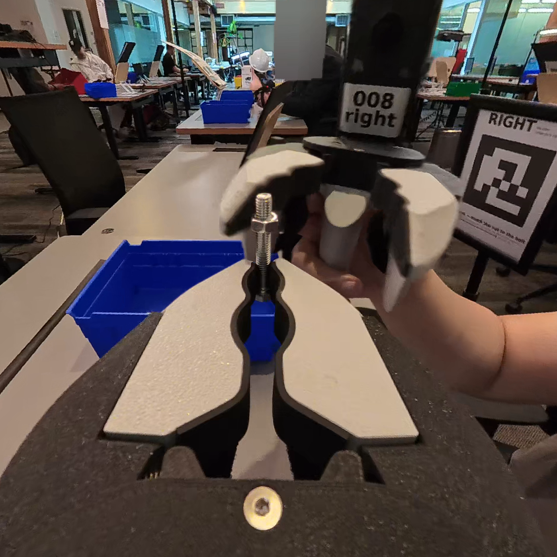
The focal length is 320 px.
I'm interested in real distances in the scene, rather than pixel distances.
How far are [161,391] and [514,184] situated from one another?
80.3 cm

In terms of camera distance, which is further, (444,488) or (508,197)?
(508,197)

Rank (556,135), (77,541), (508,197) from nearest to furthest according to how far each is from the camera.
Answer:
(77,541) → (556,135) → (508,197)

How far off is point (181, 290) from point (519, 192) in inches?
27.52

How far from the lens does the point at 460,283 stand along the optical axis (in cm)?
192.9

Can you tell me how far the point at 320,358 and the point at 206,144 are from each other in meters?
2.004

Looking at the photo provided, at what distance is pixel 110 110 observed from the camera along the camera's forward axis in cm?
444.4

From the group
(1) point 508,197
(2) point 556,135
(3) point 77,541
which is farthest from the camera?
(1) point 508,197

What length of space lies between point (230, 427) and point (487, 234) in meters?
0.843

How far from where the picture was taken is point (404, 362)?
0.270ft

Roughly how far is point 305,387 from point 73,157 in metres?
1.586

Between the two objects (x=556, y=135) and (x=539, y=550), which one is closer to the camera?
(x=539, y=550)

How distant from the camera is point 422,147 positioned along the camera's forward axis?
184.24 inches

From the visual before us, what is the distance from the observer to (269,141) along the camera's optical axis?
1707 mm

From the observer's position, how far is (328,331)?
0.090 m

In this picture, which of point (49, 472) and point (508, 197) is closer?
point (49, 472)

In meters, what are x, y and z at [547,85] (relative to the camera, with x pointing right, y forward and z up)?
(1.801, 2.261, 1.297)

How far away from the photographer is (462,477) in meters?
0.059

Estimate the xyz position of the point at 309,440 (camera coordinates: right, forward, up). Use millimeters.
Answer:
(6, 70, -35)

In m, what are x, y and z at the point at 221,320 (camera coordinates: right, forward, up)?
(-0.017, 0.093, -0.012)

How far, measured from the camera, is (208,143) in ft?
6.278

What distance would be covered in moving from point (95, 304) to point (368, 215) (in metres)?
0.441

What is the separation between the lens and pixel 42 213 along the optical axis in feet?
8.659
